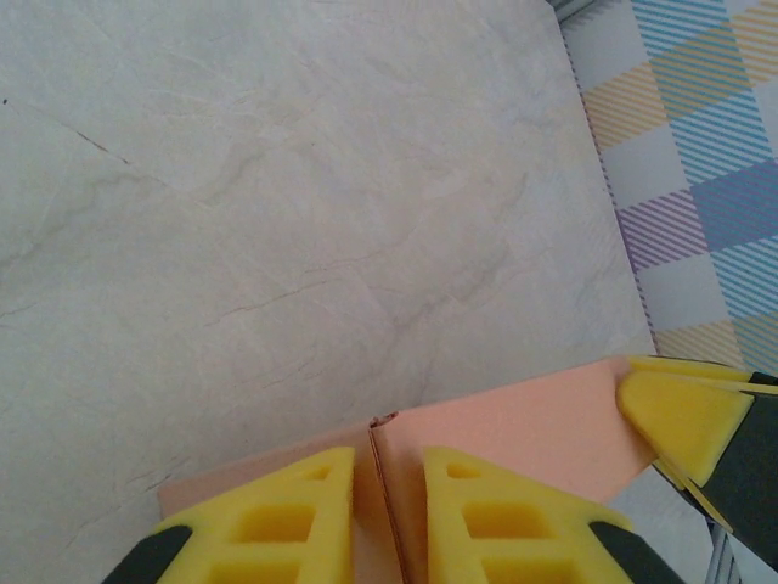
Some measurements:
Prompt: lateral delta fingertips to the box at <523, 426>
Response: Right 39 mm

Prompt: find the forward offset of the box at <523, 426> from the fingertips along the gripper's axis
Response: 35 mm

